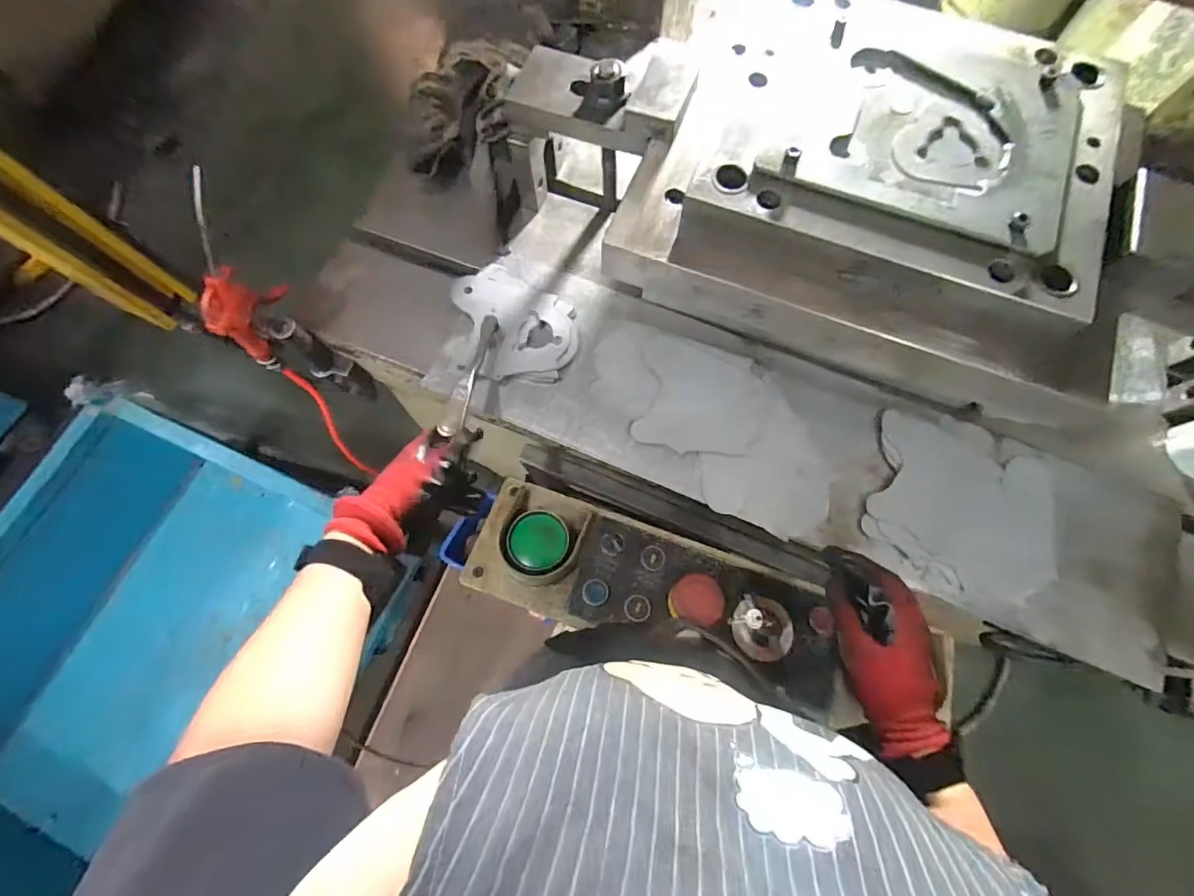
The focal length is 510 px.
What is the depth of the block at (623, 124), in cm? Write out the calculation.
Edge pixels: (515, 77), (685, 110)
Physical span ≈ 17.5 cm
Span in pixels = √((685 − 515)² + (110 − 77)²) = 173 px
Distance = focal length × physical span / span in pixels = 510 × 17.5 / 173 = 51.6 cm
